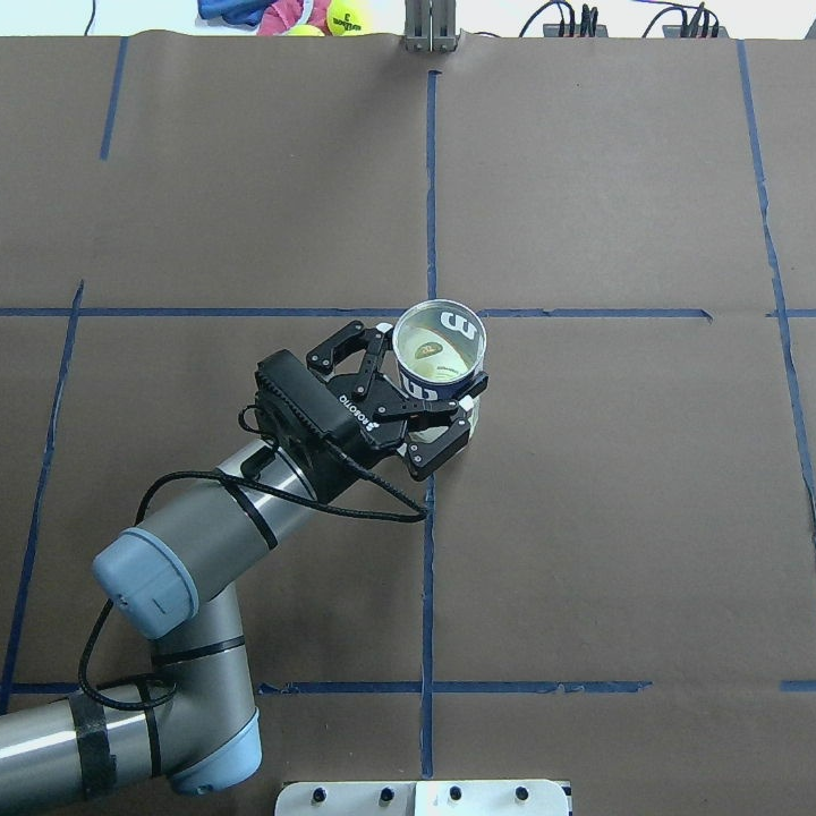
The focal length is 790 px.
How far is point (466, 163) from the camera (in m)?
0.971
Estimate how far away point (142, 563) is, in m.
0.538
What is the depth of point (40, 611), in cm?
77.7
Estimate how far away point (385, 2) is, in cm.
120.0
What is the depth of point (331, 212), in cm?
94.3
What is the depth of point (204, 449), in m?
0.835
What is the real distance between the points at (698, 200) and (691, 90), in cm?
17.2
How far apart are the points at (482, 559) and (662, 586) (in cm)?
18.1
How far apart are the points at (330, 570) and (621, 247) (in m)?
0.494
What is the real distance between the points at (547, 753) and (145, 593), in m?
0.408
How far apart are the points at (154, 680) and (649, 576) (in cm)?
46.7
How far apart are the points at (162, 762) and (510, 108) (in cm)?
81.7
